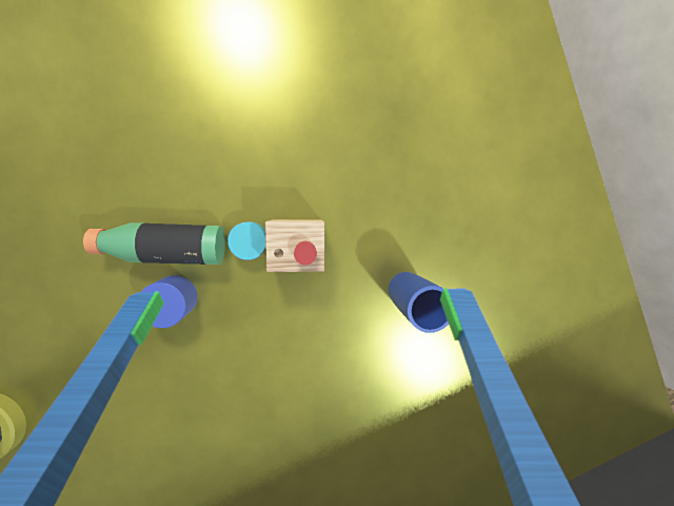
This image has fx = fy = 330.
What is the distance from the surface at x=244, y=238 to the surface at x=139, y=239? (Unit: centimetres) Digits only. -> 11
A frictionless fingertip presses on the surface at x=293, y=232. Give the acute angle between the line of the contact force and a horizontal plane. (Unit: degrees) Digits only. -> 90
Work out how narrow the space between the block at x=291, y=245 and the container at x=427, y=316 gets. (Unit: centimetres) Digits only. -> 10
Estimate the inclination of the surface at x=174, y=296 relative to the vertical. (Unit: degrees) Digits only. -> 89
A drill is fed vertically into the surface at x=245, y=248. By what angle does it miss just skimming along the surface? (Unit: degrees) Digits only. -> 90
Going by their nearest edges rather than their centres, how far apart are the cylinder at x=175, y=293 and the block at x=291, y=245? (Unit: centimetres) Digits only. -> 11
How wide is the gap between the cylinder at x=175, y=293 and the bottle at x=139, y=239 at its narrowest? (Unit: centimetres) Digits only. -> 2
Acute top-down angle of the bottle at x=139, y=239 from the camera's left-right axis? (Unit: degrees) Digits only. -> 2
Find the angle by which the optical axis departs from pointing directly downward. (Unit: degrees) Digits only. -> 9
